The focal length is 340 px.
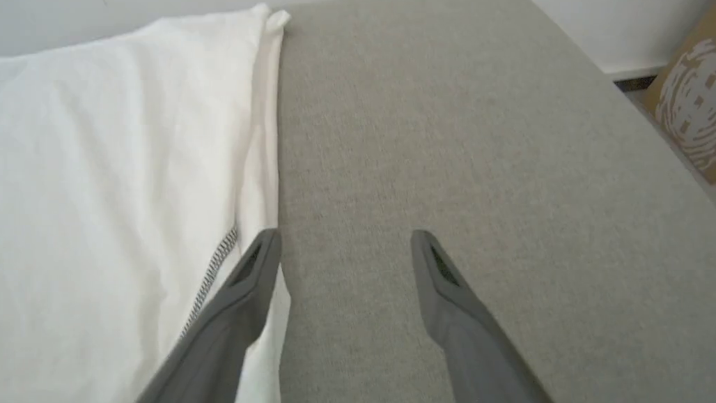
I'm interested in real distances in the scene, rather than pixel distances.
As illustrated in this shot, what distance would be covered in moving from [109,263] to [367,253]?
0.555 ft

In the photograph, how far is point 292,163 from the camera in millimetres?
254

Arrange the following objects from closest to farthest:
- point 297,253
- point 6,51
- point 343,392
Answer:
point 343,392 < point 297,253 < point 6,51

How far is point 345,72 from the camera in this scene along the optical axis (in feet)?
1.03

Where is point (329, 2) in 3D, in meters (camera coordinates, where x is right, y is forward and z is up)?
(-0.035, 0.405, 0.239)

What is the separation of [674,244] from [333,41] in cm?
32.3

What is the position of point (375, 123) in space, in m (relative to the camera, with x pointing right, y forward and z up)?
(0.013, 0.275, 0.063)

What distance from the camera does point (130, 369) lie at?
18.9 cm

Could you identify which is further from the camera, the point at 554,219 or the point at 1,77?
the point at 1,77

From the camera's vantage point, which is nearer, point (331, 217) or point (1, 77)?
point (331, 217)

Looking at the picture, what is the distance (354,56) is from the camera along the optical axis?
1.081 feet

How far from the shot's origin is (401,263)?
0.694 ft

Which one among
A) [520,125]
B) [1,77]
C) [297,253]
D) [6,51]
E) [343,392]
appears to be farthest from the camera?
[6,51]

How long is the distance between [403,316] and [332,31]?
301mm

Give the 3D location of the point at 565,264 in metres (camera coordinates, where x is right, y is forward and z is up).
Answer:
(0.125, 0.210, -0.038)

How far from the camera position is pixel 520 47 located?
0.34 meters

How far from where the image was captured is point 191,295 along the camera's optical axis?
0.677 ft

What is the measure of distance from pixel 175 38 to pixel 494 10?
352 millimetres

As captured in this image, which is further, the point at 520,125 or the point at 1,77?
the point at 1,77

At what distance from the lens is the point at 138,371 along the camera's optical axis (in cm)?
18.8

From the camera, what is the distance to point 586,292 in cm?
20.1

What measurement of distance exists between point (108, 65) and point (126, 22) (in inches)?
9.10

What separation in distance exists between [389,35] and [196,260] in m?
0.28
